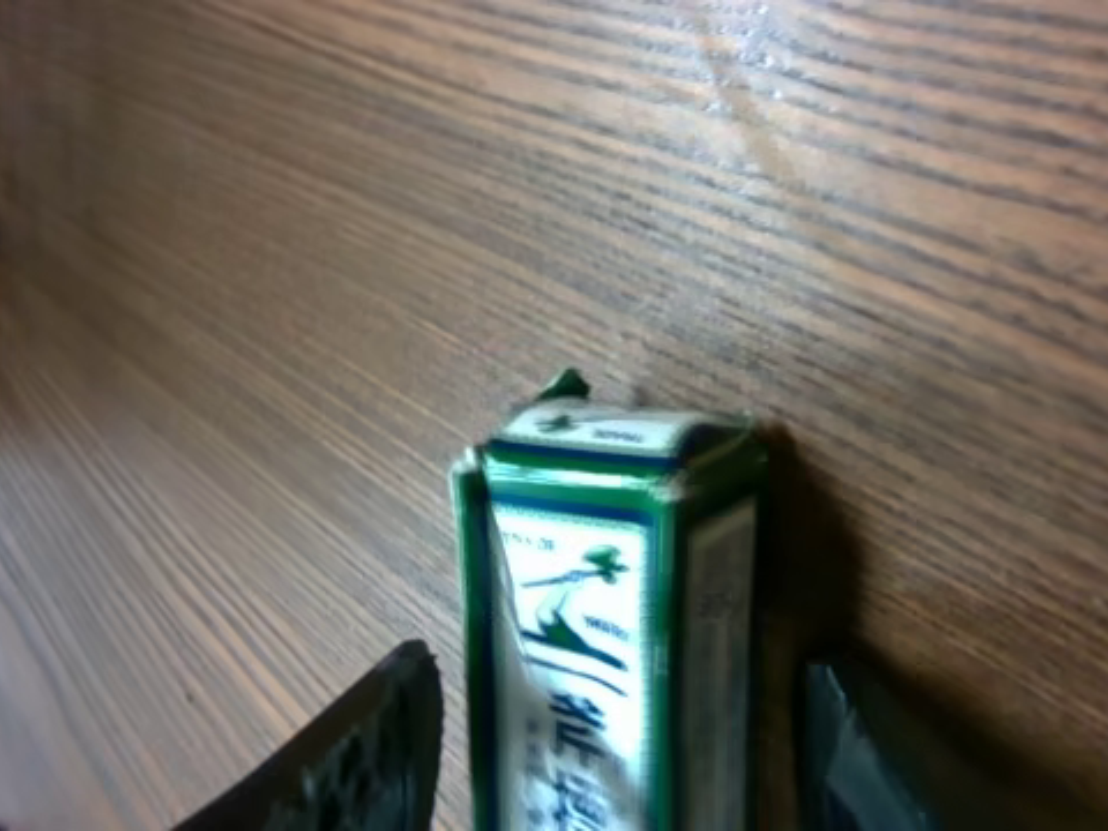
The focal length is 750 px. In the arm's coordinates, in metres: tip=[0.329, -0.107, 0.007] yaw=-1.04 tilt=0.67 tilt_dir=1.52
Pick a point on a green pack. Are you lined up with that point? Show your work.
Green pack: pixel (608, 492)
Going straight down, the gripper lands at: (614, 682)
Error right in the image: about 0.006 m
Error up in the image: about 0.026 m
Image right, in the arm's axes = (cos(yaw), sin(yaw)) = (cos(-1.04), sin(-1.04)) = (0.506, -0.862)
Image up, in the arm's axes = (-sin(yaw), cos(yaw)) = (0.862, 0.506)
Move = error right * image right + error up * image up = 0.006 * (0.506, -0.862) + 0.026 * (0.862, 0.506) = (0.025, 0.008) m
Target = tip + move = (0.329, -0.107) + (0.025, 0.008) = (0.354, -0.099) m
Length of the move = sqrt(0.025^2 + 0.008^2) = 0.026 m
Lined up (within 0.02 m)? 0.026 >= 0.02, so no
